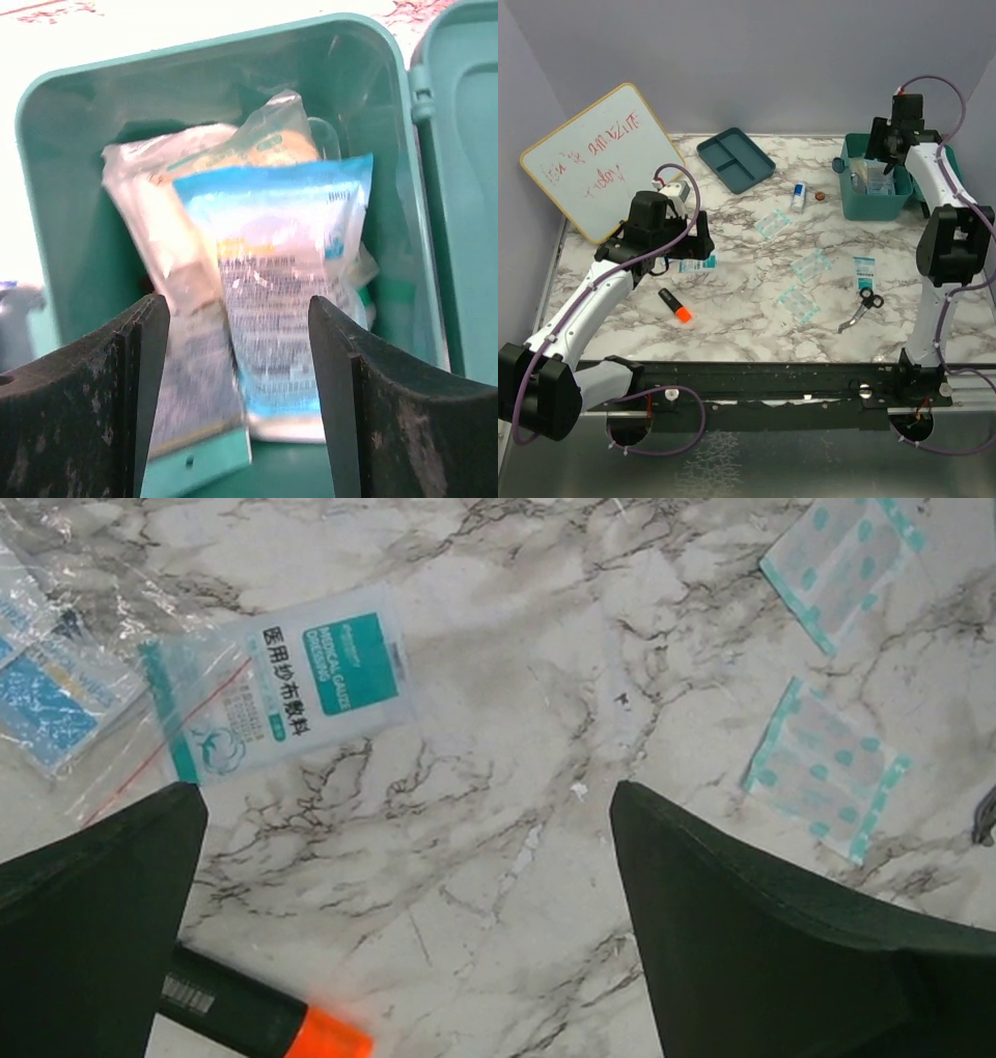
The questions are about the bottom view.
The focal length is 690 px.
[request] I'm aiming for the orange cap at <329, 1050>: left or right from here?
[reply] left
